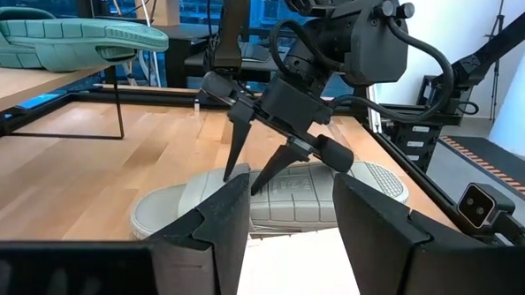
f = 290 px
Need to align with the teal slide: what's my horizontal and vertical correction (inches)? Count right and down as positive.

(-11.7, -2.0)

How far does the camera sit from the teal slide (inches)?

13.5

